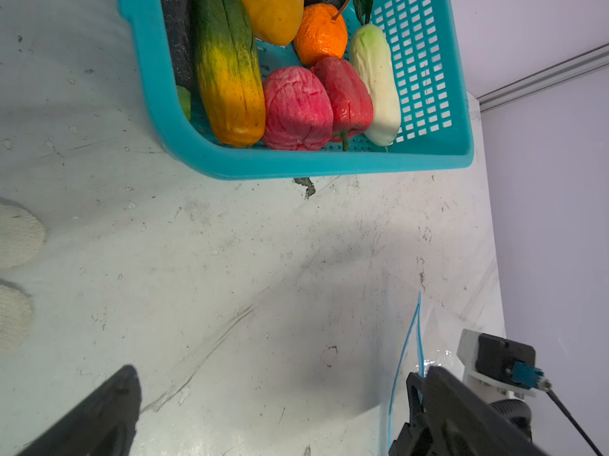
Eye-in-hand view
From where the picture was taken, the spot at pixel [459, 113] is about 33.7 centimetres away.
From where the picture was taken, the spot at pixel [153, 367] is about 19.0 centimetres away.
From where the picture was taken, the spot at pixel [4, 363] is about 14.3 centimetres away.
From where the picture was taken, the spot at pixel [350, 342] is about 32.3 centimetres away.
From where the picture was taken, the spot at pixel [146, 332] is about 18.9 centimetres away.
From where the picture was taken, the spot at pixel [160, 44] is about 11.0 centimetres away.
